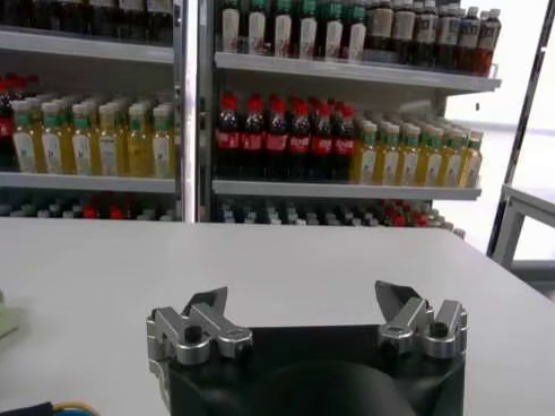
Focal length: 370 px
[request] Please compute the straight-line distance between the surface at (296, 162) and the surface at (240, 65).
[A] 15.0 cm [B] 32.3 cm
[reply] [B] 32.3 cm
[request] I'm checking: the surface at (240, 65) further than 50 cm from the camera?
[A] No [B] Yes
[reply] [B] Yes
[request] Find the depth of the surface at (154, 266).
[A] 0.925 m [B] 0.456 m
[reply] [B] 0.456 m
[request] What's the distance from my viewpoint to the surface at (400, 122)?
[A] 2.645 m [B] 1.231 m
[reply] [B] 1.231 m
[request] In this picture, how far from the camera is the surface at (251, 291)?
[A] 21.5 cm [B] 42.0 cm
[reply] [B] 42.0 cm
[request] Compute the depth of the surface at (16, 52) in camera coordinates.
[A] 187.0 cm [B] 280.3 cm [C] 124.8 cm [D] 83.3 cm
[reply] [C] 124.8 cm
